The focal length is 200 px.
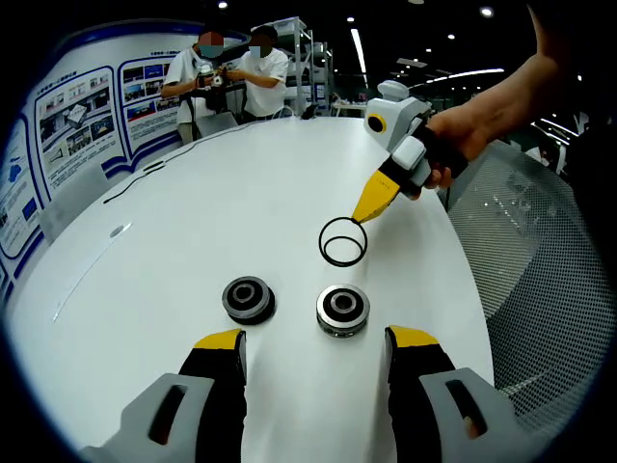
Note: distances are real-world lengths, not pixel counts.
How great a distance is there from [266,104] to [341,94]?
4.045 m

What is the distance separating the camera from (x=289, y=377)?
12.0 cm

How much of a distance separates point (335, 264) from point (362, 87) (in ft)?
18.488

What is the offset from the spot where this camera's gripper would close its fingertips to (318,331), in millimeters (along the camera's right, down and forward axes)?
(1, 17, 35)

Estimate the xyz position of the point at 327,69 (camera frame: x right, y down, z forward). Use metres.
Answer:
(0.240, -2.692, 2.498)

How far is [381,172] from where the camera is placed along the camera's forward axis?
0.561 ft

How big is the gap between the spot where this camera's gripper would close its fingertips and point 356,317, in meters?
0.037

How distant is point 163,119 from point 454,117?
256.2cm

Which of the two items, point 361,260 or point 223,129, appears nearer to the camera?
point 361,260

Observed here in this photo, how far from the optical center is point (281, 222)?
0.886 feet

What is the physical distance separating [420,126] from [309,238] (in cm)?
17.9

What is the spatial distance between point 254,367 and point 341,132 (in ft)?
2.825

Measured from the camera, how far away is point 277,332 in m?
0.150

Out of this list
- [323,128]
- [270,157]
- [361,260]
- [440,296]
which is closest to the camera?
[440,296]

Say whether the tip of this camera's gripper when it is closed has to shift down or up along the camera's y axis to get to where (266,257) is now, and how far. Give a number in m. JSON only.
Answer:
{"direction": "up", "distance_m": 0.036}

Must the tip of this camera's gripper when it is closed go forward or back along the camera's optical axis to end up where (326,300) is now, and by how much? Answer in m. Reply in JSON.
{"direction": "forward", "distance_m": 0.037}

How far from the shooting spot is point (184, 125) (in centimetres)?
105.6

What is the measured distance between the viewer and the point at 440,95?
355.4 centimetres

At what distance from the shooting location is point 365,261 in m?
0.208

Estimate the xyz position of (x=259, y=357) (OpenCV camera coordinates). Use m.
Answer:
(-0.040, 0.092, 0.132)

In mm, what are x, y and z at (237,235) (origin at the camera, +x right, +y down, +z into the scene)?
(-96, -1, 250)

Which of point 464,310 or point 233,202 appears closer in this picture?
point 464,310

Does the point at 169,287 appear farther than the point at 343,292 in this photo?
Yes

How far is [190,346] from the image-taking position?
13.3cm

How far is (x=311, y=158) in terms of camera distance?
482 millimetres

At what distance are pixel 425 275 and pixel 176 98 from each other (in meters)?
2.748

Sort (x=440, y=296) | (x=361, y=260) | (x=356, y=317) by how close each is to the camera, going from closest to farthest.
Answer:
(x=356, y=317) → (x=440, y=296) → (x=361, y=260)
